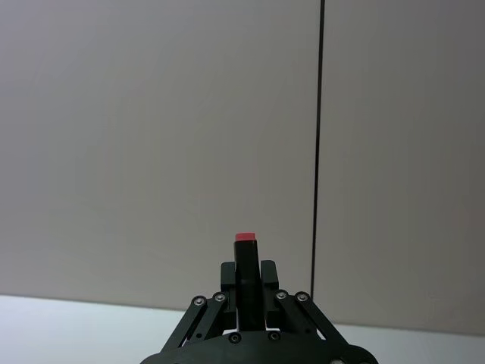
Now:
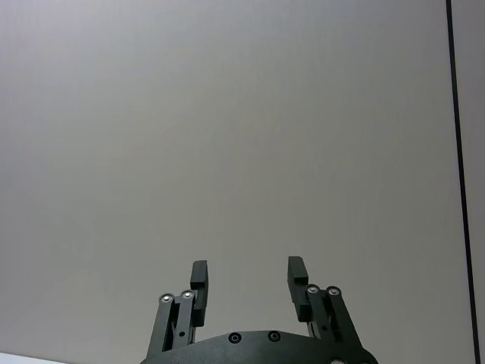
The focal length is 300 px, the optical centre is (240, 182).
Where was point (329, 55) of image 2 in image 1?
[212, 16]
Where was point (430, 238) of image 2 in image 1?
[290, 196]
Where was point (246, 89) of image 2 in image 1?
[129, 42]
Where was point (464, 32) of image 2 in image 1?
[333, 13]
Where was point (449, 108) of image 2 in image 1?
[314, 86]
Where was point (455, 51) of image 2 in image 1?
[324, 31]
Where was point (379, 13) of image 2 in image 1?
out of view
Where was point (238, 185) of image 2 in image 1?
[128, 141]
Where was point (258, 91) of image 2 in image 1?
[141, 46]
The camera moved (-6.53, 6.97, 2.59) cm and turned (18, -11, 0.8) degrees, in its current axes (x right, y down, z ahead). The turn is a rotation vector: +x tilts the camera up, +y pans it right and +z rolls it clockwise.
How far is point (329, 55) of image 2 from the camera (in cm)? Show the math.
Same point in image 1: (212, 16)
Lens distortion: small
Corrected for the turn = (212, 16) rotated by (-18, 11, -0.8) degrees = (269, 124)
Shift in y = 124 - 55 = 69 px
Pixels from centre = 124 - 182 = -58 px
Depth = (focal length × move down - pixels from centre × move ahead) / shift = (300 × 6.97 - (-58) × 2.59) / 69 = (2091 - (-150.22)) / 69 = 2241.22 / 69 = 32.5 cm
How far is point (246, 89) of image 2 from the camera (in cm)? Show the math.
Same point in image 1: (129, 42)
Lens distortion: small
Corrected for the turn = (129, 42) rotated by (-18, 11, -0.8) degrees = (197, 150)
Shift in y = 150 - 89 = 61 px
Pixels from centre = 150 - 182 = -32 px
Depth = (focal length × move down - pixels from centre × move ahead) / shift = (300 × 6.97 - (-32) × 2.59) / 61 = (2091 - (-82.88)) / 61 = 2173.88 / 61 = 35.6 cm
